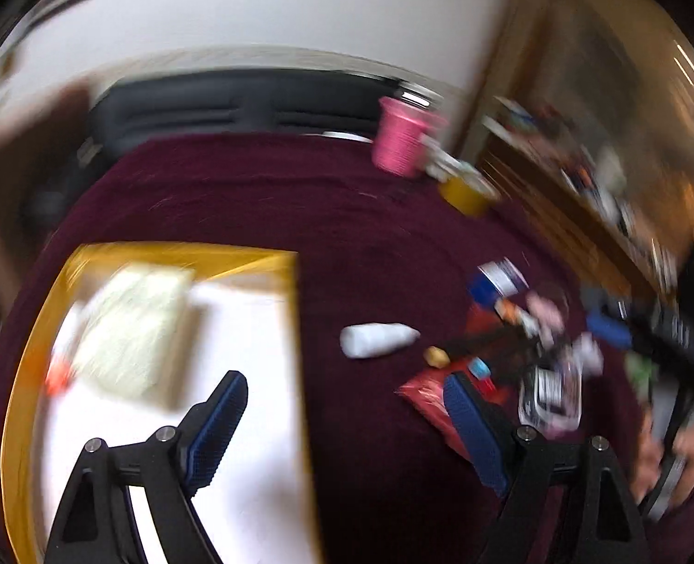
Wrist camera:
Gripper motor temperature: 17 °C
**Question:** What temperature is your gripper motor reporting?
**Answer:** My gripper motor is reporting 17 °C.

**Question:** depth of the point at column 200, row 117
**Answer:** Maybe 105.6 centimetres.

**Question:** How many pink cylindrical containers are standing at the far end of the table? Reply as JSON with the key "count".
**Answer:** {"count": 1}

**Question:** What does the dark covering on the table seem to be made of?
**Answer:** Fabric

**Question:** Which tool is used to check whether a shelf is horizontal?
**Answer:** A spirit level

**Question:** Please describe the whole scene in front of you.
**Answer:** You are looking over a table covered in a dark maroon cloth, with a yellow-rimmed white tray on the left holding a pale packet. A white bottle lies near the middle, and a cluttered pile of small items, including a red pouch, is on the right. A black seat is behind the table, and another gripper-like device appears at the right edge near someone's fingers.

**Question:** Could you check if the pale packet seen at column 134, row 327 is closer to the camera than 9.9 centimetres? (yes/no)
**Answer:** No.

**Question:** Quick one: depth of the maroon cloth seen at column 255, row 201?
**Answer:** 36.1 centimetres or so.

